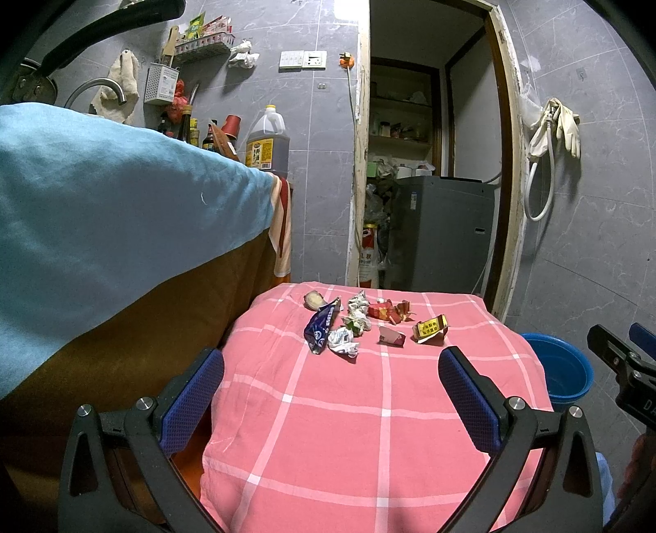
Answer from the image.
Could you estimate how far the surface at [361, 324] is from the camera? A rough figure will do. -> 0.38 m.
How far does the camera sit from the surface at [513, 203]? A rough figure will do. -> 0.85 m.
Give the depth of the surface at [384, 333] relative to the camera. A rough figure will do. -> 0.35 m.
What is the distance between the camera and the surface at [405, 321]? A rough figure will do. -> 0.43 m.
